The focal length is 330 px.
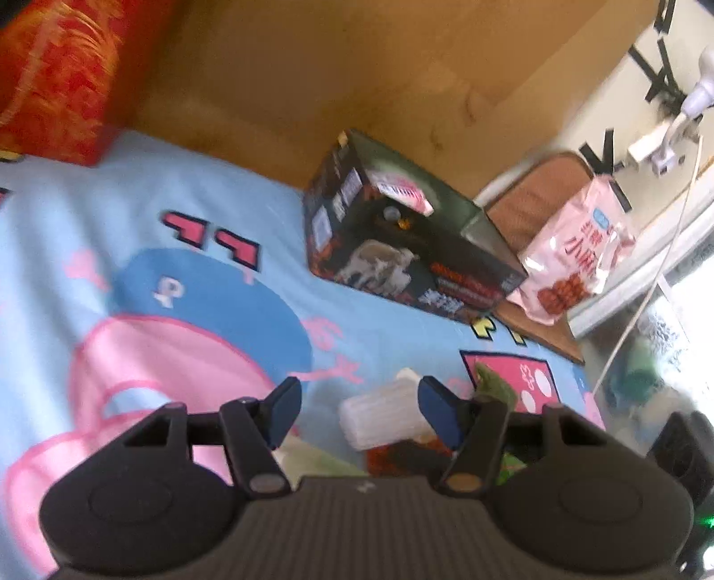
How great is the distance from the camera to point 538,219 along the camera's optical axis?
0.422m

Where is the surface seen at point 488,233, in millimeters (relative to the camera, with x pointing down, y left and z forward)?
(-72, -123, 309)

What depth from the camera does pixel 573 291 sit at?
417mm

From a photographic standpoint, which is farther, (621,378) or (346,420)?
(621,378)

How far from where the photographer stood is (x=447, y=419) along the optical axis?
10.8 cm

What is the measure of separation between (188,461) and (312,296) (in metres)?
0.174

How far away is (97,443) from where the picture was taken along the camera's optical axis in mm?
98

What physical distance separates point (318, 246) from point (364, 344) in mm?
80

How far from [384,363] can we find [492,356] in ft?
0.511

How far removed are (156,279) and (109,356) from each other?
0.056 metres

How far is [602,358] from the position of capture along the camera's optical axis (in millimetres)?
594

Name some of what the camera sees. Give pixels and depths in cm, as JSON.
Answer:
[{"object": "cartoon mat", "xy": [179, 268], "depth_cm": 17.5}, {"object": "open black box", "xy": [402, 241], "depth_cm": 23.4}, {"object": "white ribbed jelly cup", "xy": [384, 420], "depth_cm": 15.9}, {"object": "brown board", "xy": [536, 205], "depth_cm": 40.5}, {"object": "pink snack bag", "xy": [576, 259], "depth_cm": 37.7}]

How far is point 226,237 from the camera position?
8.36 inches

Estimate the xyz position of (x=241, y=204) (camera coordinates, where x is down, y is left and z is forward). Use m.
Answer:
(-0.081, 0.098, 0.241)

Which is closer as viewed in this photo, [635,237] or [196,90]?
[196,90]

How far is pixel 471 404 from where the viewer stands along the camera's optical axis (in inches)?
3.98

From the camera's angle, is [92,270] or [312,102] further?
[312,102]

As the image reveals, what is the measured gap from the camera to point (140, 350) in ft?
0.441
